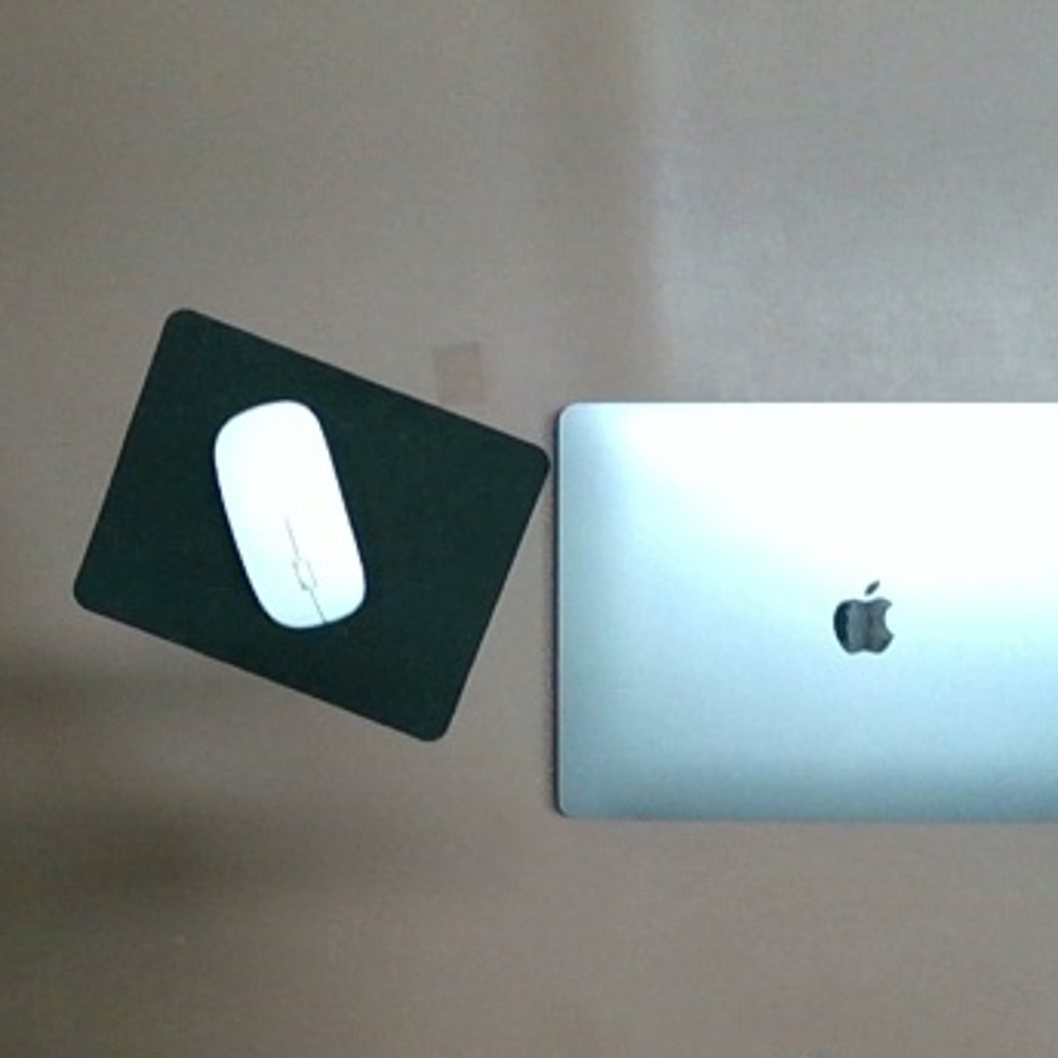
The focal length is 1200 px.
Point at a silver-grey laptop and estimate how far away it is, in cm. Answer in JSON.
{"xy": [844, 610], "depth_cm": 59.8}
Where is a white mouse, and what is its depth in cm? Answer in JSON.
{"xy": [275, 465], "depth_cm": 58.4}
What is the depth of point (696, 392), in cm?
59.3
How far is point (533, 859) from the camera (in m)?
0.629
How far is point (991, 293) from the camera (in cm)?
58.0
